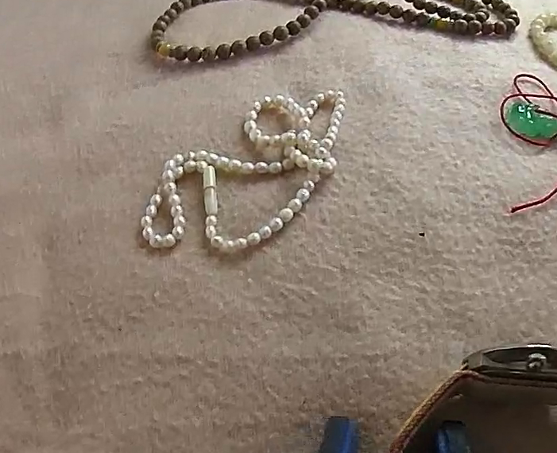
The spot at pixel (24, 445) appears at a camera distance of 119mm.
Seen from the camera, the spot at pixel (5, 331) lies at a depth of 140mm.
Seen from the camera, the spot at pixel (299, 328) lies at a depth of 131mm.
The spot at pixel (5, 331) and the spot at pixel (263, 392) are 89mm apart.
